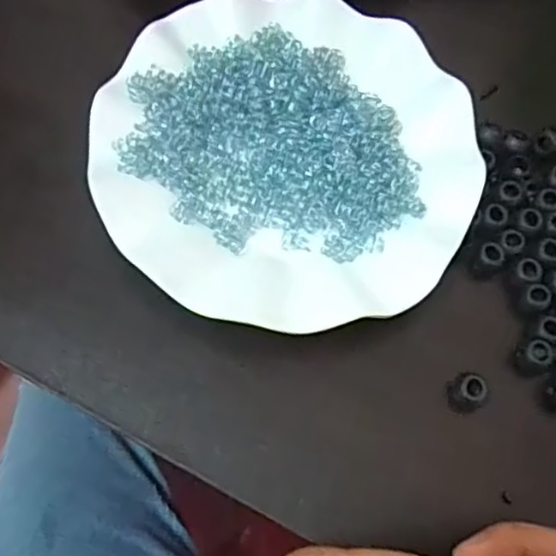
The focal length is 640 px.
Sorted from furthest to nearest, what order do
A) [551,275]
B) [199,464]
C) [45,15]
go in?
1. [45,15]
2. [551,275]
3. [199,464]

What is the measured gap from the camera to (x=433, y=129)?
325 mm

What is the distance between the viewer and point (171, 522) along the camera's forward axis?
49.0 cm

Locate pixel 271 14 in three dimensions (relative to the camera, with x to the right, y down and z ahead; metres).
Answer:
(-0.003, -0.141, 0.342)

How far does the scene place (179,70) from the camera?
1.072 feet

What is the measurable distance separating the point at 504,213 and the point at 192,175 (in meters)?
0.156

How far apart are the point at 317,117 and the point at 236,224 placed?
0.069m

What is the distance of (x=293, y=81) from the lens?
0.328 meters

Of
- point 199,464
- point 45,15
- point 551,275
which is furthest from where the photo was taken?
point 45,15

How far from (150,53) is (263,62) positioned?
5.8 cm

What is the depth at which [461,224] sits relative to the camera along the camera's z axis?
11.97 inches

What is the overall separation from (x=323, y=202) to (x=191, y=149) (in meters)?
0.070

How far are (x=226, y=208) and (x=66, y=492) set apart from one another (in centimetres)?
28.0

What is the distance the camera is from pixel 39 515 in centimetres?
45.9

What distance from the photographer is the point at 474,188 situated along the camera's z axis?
30.8 centimetres

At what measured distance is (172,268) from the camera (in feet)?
0.961

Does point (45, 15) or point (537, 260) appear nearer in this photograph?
point (537, 260)

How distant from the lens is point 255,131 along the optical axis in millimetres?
323

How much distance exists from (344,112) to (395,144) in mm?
30

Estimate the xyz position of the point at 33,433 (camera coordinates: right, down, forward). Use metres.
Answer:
(-0.194, 0.123, 0.508)

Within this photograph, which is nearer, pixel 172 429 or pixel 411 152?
pixel 172 429

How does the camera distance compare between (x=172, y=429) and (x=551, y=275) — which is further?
(x=551, y=275)

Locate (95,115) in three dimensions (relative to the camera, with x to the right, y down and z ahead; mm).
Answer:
(-88, -79, 309)
